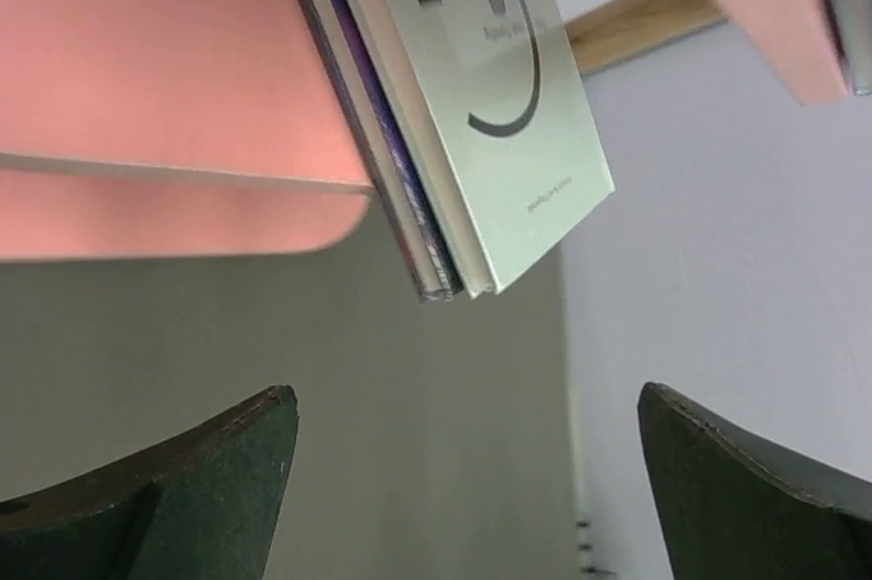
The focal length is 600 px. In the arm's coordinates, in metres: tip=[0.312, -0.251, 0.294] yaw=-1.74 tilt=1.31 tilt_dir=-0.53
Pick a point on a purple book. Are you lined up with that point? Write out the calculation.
Purple book: pixel (401, 185)
Going straight down, the gripper lands at: (52, 438)
Offset right in the picture: about 0.045 m
Offset up in the picture: about 0.100 m
Picture right, in the arm's axes = (cos(yaw), sin(yaw)) = (cos(-1.74), sin(-1.74)) = (-0.168, -0.986)
Picture up, in the arm's axes = (-sin(yaw), cos(yaw)) = (0.986, -0.168)
Move = offset right * picture right + offset up * picture up = 0.045 * (-0.168, -0.986) + 0.100 * (0.986, -0.168) = (0.091, -0.061) m
Goal = tip + move = (0.312, -0.251) + (0.091, -0.061) = (0.403, -0.312) m
Distance to move = sqrt(0.091^2 + (-0.061)^2) = 0.110 m
Lined up (within 0.02 m)? 0.110 >= 0.02, so no
